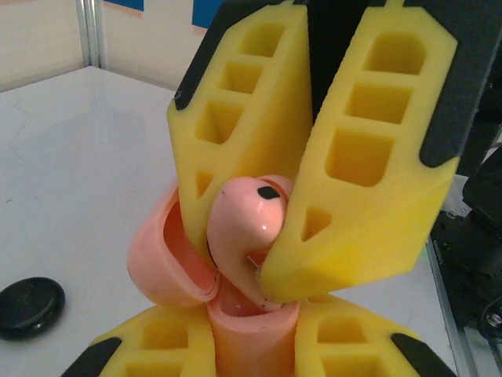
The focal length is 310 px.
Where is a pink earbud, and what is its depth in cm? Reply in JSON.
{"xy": [247, 216], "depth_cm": 5.5}
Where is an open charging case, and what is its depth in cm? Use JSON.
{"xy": [251, 342], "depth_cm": 6.1}
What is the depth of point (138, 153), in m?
0.455
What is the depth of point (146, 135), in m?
0.500
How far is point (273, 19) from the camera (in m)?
0.076
